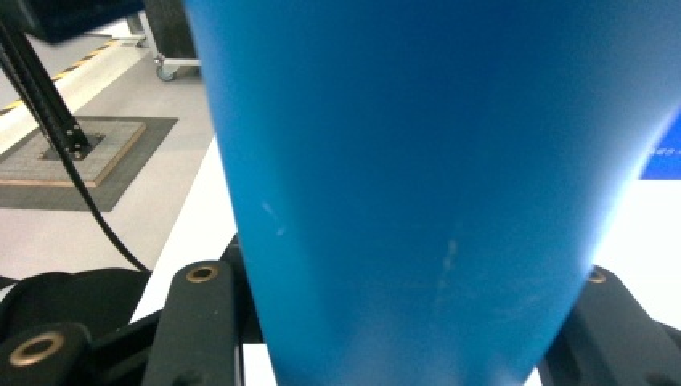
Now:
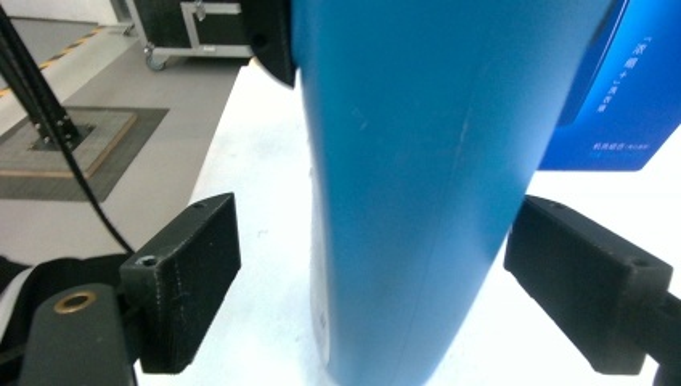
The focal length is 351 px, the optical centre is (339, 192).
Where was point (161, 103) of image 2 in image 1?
[170, 113]
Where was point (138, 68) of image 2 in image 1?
[149, 78]
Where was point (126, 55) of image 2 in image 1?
[137, 66]
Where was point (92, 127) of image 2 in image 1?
[101, 137]
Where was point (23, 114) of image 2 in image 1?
[34, 125]
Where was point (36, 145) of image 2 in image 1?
[46, 155]
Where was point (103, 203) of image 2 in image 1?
[110, 213]
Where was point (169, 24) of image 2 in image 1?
[179, 36]
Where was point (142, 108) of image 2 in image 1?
[151, 118]
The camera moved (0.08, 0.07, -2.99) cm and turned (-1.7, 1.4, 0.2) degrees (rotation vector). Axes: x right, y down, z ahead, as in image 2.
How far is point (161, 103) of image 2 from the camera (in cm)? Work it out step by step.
Match in image 1: (170, 113)
Lens distortion: small
Corrected for the turn = (170, 113) rotated by (1.7, -1.4, -0.2) degrees = (158, 102)
Shift in x = 158 - 161 = -3 px, too small to triangulate
Depth by eye ≈ 173.0 cm
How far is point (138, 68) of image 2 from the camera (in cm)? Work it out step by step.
Match in image 1: (149, 78)
Lens distortion: small
Corrected for the turn = (149, 78) rotated by (1.7, -1.4, -0.2) degrees = (135, 65)
Shift in x = 135 - 138 = -3 px, too small to triangulate
Depth by eye ≈ 203.5 cm
